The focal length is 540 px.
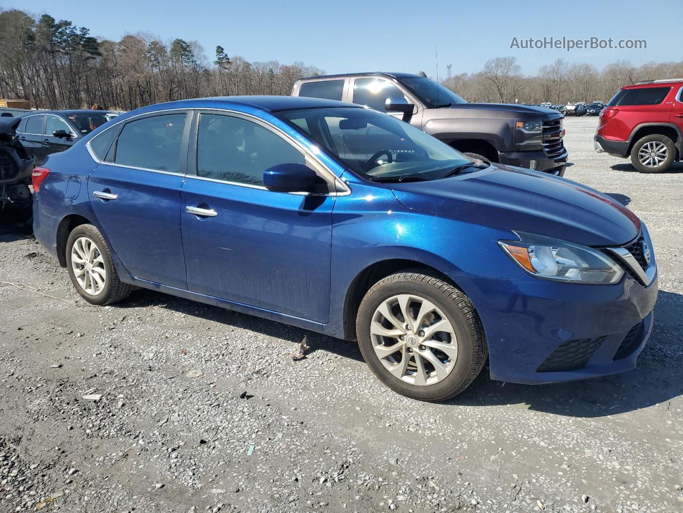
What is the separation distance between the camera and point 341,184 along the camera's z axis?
3.29m

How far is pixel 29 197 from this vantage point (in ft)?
26.2

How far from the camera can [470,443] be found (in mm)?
2742

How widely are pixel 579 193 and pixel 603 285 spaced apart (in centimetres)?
104

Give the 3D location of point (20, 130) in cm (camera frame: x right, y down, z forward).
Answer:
(-787, -308, 1330)

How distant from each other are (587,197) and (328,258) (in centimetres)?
173

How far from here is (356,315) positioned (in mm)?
3367

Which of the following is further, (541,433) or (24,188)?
(24,188)

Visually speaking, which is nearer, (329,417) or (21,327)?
(329,417)

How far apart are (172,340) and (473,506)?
8.61 feet

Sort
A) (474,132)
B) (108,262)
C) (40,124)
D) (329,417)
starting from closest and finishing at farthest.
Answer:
(329,417) < (108,262) < (474,132) < (40,124)

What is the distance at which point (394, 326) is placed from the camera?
10.3 feet

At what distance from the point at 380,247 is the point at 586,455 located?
146cm

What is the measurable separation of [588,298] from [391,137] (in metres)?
1.95

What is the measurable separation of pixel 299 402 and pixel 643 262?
7.02 feet

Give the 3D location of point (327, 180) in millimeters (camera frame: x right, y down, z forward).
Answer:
(-87, -463, 3328)

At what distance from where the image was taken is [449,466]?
8.45ft

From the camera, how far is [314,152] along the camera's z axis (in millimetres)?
3426

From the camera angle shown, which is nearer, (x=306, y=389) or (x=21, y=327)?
(x=306, y=389)

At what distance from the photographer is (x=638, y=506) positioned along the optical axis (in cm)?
225

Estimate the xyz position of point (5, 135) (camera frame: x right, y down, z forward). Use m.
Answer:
(-4.86, -1.74, 7.86)

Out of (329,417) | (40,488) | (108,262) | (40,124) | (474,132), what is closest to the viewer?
(40,488)

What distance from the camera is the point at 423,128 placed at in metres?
7.91
